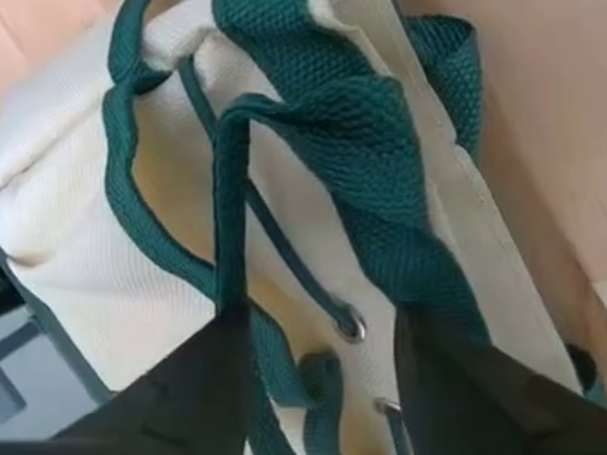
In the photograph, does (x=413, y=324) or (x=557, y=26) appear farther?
(x=557, y=26)

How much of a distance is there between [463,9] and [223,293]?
0.090 metres

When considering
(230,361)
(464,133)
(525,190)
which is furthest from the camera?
(525,190)

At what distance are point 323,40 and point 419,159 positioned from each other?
24mm

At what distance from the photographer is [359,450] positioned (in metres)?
0.120

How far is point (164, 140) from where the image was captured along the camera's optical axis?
0.336 feet

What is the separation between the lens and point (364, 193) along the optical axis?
0.287ft

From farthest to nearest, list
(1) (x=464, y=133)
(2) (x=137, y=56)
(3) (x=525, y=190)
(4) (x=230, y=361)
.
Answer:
(3) (x=525, y=190)
(1) (x=464, y=133)
(2) (x=137, y=56)
(4) (x=230, y=361)

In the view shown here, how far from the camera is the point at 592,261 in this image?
0.146m

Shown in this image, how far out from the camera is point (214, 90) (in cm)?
9.9

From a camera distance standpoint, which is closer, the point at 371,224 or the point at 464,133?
the point at 371,224

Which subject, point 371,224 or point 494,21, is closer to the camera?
point 371,224

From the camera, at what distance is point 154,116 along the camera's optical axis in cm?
10.2

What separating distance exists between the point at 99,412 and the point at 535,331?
106mm

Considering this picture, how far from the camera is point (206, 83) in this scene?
0.323 feet

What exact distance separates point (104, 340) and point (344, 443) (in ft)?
0.260

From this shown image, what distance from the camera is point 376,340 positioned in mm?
111

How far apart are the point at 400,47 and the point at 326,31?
3.2 centimetres

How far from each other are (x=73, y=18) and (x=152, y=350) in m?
0.125

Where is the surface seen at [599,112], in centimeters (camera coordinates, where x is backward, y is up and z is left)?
(-13.1, 2.6, -6.7)

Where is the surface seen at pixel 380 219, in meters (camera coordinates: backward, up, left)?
(-0.089, 0.001, -0.012)

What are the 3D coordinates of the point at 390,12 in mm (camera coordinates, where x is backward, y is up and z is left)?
(-112, 43, -17)

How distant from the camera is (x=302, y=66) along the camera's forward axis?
8.9 cm
